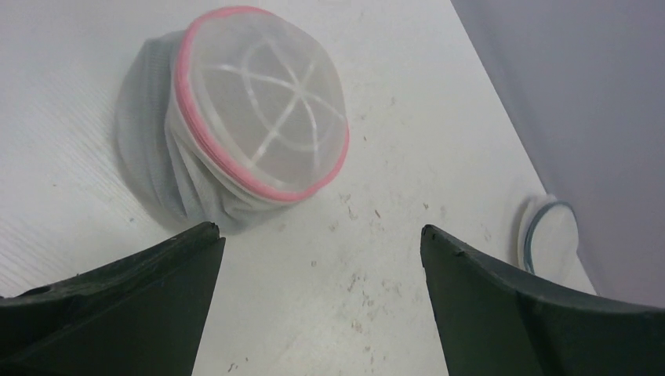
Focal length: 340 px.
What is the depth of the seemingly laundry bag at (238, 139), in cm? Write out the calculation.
Physical size ≈ 13.4 cm
Edge pixels: (188, 28), (272, 213)
Apparent size = √((272 - 188)² + (213 - 28)²) = 203 px
Depth = focal length × physical size / apparent size = 340 × 13.4 / 203 = 22.4 cm
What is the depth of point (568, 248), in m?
0.62
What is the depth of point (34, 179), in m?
0.25
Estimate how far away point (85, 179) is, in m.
0.27
